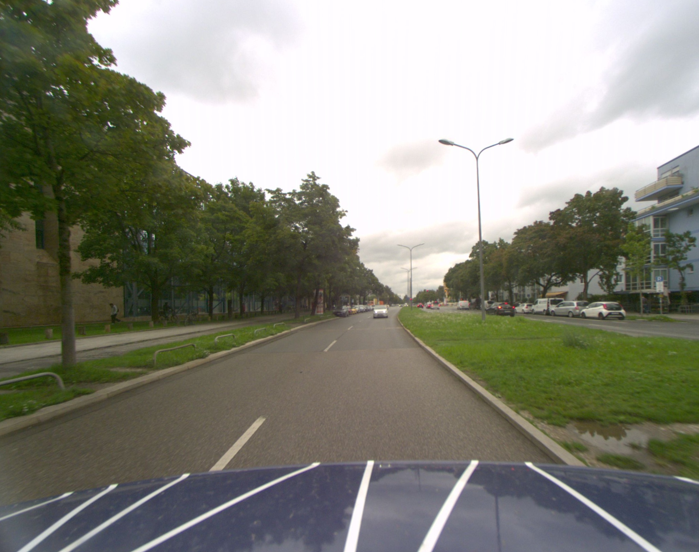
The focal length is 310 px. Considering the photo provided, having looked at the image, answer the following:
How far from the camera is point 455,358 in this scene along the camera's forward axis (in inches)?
280

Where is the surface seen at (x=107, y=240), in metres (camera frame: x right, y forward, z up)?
(-13.74, 19.05, 1.93)

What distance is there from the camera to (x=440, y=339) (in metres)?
11.6

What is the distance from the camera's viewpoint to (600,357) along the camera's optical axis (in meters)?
6.66

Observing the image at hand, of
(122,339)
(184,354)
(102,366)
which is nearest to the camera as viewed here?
(102,366)

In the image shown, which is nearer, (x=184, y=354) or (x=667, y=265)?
(x=184, y=354)

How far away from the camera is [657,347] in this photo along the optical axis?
287 inches

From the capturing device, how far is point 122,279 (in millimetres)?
20009

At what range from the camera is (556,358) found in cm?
659

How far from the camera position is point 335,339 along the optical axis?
14.6 m

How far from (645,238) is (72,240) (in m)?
51.9

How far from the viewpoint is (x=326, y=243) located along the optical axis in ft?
86.9

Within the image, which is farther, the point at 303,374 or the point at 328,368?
the point at 328,368

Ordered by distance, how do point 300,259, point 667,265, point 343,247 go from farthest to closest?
point 667,265 > point 343,247 > point 300,259

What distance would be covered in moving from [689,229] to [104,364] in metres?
45.1

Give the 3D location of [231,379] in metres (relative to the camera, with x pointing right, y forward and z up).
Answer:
(-2.72, 7.22, -2.44)

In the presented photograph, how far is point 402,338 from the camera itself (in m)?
13.5

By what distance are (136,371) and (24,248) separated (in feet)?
84.9

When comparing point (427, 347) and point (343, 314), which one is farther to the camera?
point (343, 314)

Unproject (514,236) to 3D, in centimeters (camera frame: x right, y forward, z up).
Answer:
(2357, 4274, 547)

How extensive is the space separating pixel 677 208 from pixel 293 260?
38.2 m

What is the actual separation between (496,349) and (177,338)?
14717 millimetres

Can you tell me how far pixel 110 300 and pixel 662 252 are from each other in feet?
185
